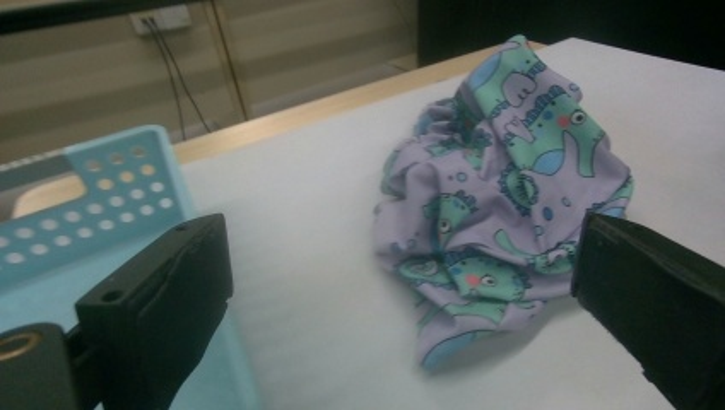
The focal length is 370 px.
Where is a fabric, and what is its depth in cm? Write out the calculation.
Position in the image: (505, 168)
Opposite edges: (402, 277), (592, 121)
Span in pixels = sqrt((592 - 402)**2 + (277 - 121)**2) = 246 px
True span ~ 15.7 cm
Depth = focal length * true span / span in pixels = 370 * 15.7 / 246 = 23.6 cm
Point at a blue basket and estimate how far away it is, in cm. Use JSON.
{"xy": [67, 243], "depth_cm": 27.2}
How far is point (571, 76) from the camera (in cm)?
49.3
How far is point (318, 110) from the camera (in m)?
0.51
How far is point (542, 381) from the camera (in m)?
0.20
